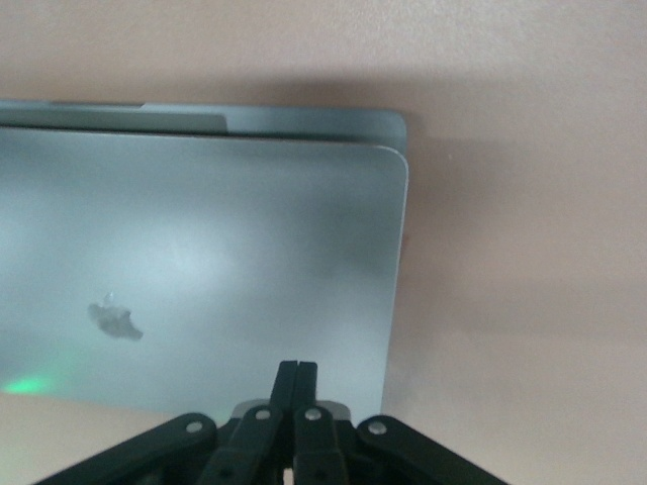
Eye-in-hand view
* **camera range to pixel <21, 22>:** 0.183 m.
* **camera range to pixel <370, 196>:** 0.186 m.
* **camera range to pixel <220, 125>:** 0.183 m.
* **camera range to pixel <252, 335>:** 0.233 m.
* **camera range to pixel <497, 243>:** 0.197 m.
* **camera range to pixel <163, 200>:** 0.203 m.
